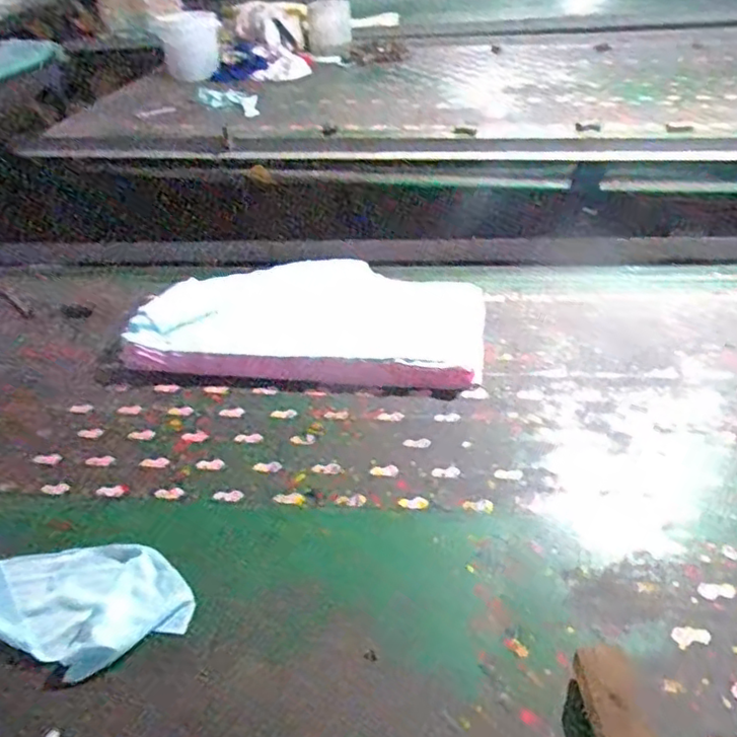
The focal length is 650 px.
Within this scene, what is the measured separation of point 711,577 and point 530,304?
1.716ft

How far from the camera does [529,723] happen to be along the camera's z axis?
1.865 ft

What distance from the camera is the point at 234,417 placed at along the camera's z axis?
2.974ft

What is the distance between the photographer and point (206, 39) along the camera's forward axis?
2081 mm

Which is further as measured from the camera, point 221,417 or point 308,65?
point 308,65

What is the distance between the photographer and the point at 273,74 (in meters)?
1.977

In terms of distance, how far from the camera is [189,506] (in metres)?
0.793

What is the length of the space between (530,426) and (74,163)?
1.111 meters

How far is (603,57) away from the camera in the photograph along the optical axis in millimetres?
2081

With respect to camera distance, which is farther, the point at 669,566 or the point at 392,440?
the point at 392,440

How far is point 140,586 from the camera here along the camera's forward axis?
0.678 meters

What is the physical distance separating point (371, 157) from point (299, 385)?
0.667 m

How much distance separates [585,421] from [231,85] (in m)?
1.544

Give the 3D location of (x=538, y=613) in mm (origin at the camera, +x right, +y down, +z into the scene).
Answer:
(169, 244, 641)

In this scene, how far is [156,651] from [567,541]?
0.443 meters

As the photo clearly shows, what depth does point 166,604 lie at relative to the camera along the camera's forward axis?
2.212ft

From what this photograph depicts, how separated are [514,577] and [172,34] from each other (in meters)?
1.981

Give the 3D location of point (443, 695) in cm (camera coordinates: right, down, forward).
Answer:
(6.9, 30.3, 59.7)

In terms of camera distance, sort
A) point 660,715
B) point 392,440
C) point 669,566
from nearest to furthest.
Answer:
1. point 660,715
2. point 669,566
3. point 392,440

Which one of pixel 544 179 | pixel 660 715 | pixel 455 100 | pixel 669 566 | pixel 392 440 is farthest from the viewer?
pixel 455 100

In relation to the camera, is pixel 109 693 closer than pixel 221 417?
Yes

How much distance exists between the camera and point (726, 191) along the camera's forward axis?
56.36 inches

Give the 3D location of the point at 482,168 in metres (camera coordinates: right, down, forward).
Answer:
(0.258, -0.453, 1.473)
